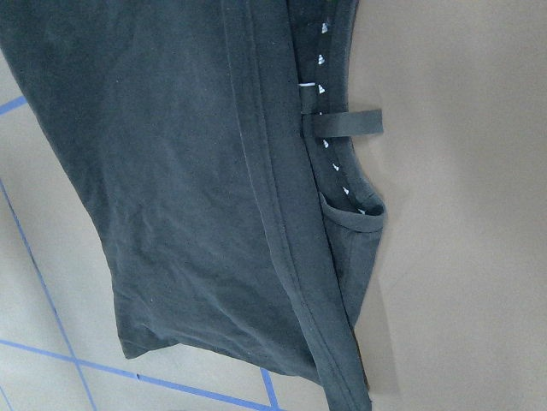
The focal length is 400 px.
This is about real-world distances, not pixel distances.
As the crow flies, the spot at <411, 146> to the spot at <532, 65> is 7.9 centimeters.
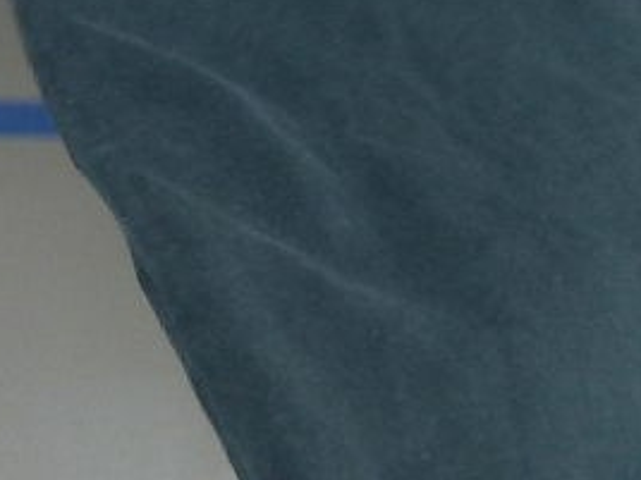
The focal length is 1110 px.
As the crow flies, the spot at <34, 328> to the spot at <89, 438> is 4.3 centimeters.
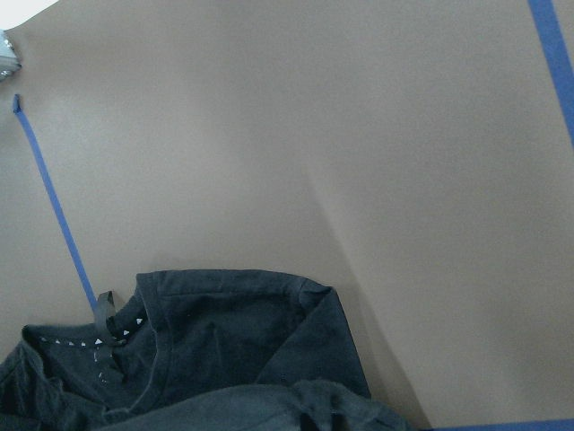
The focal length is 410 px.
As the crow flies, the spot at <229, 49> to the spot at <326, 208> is 13.0 centimeters.
